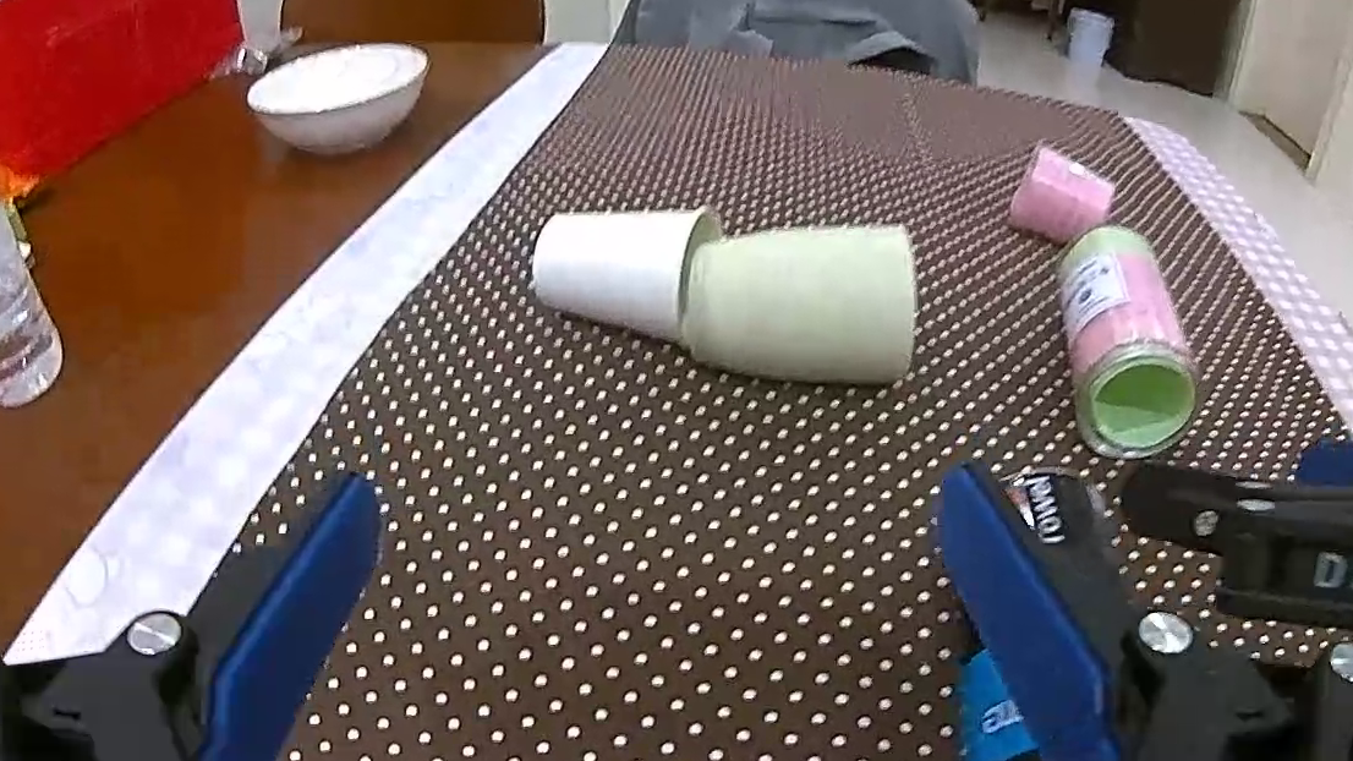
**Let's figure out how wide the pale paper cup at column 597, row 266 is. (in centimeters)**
Around 5.8 cm, I'd say.

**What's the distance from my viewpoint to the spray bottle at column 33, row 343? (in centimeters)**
The spray bottle at column 33, row 343 sits about 34.3 cm away.

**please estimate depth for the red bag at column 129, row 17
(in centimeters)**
The depth is 65.9 cm.

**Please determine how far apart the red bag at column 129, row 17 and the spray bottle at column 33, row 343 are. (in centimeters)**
Close to 50.2 cm.

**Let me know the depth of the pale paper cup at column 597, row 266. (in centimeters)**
38.3 cm from the camera.

